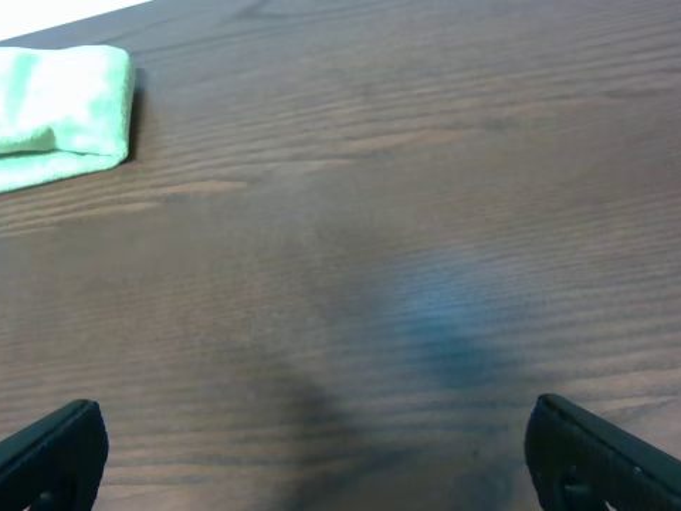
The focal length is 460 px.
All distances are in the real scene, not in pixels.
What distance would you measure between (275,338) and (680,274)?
0.198 m

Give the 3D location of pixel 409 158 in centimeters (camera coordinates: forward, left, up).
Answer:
(30.2, -4.4, 6.3)

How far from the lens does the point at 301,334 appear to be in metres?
0.237

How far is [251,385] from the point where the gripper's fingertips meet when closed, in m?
0.137

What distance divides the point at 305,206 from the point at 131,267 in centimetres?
11.6

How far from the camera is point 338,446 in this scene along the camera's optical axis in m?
0.202

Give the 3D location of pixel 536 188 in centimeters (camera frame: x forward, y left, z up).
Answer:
(27.3, -11.2, 3.9)

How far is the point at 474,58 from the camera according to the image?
35.6cm

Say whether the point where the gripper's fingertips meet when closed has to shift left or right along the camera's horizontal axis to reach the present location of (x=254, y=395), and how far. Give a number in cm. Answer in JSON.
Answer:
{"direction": "left", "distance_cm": 3.4}

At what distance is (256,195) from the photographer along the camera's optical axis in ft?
0.990

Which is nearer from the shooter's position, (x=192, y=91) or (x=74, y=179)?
(x=74, y=179)

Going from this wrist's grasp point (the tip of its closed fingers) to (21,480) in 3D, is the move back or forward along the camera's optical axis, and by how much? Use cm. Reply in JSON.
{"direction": "back", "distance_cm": 2.5}

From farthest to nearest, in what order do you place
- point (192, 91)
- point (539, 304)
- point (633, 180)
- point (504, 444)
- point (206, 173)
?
point (192, 91), point (206, 173), point (633, 180), point (539, 304), point (504, 444)

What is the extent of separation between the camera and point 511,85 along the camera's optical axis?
331mm

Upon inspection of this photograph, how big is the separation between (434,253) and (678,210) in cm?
12.6

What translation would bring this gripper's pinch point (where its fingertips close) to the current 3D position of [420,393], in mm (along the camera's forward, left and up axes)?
(116, -44, -29)

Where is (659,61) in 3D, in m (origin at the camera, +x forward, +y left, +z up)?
(0.323, -0.213, 0.130)

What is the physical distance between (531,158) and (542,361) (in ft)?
0.433

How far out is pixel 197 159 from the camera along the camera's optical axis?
33.3cm

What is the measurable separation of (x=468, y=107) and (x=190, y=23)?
31.6cm

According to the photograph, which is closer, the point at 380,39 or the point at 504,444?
the point at 504,444

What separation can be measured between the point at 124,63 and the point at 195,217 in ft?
0.559

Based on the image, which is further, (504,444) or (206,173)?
(206,173)

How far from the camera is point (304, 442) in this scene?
0.205m

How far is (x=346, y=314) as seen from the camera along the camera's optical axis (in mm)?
240

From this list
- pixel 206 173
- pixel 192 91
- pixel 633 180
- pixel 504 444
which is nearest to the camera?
pixel 504 444

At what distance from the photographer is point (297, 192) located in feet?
0.978
